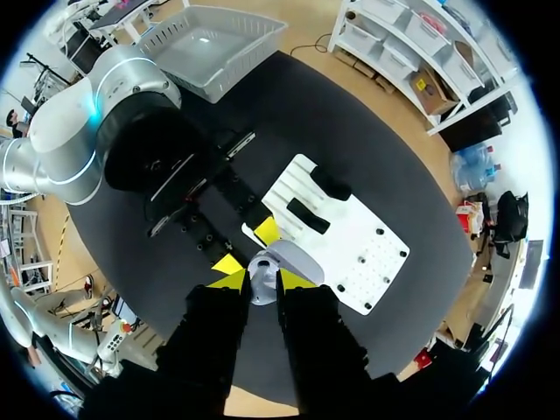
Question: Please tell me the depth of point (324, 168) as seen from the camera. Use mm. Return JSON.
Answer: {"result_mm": 301}

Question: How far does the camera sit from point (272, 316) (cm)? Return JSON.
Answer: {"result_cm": 28.5}

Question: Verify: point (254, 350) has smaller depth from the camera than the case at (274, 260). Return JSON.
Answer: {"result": false}

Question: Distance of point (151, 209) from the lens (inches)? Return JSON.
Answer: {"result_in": 5.4}

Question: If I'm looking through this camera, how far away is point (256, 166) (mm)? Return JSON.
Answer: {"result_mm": 301}

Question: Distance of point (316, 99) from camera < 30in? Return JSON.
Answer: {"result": true}

